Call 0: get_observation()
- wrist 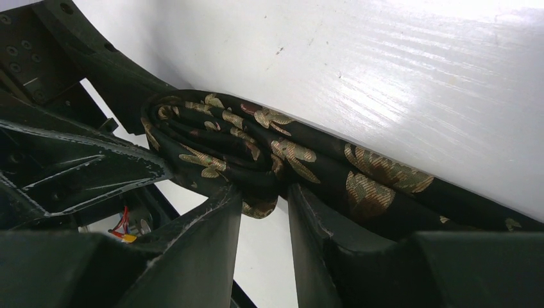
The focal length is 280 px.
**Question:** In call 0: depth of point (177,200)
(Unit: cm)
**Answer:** Roughly 28.0 cm from the viewpoint.

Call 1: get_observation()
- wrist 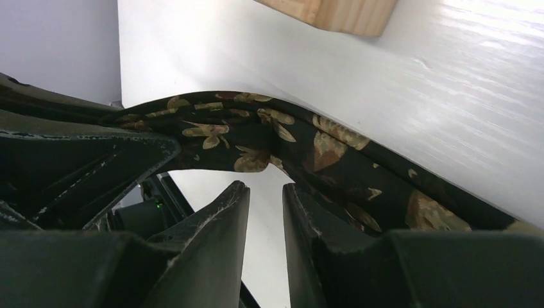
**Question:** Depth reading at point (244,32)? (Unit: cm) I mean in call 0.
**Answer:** Somewhere near 15.3 cm.

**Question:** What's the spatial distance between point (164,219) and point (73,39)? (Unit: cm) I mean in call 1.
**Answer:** Around 34.5 cm, point to point.

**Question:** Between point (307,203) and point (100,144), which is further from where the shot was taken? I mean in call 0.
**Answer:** Point (100,144) is farther.

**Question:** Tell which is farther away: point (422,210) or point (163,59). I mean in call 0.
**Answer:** Point (163,59), it's more distant.

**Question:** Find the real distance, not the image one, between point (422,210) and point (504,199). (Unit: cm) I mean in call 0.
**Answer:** Around 2.5 cm.

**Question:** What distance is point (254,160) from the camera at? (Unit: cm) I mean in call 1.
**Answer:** Its depth is about 17.8 cm.

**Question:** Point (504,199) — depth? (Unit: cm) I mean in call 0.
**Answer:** 9.0 cm, roughly.

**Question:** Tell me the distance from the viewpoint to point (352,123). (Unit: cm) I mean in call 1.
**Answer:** Estimated at 14.8 cm.

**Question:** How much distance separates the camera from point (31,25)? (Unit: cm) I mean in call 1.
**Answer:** Around 41.6 cm.

